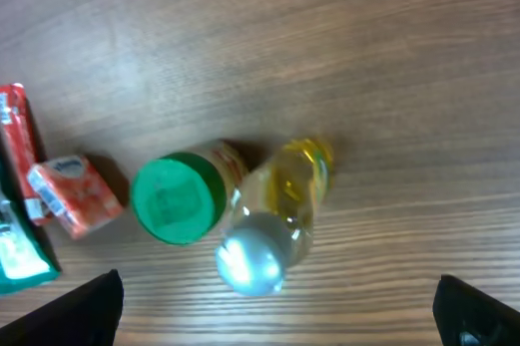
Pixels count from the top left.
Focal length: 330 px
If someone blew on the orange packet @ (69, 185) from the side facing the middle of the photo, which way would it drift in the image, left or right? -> left
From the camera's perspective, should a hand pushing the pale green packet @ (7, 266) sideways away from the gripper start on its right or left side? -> right
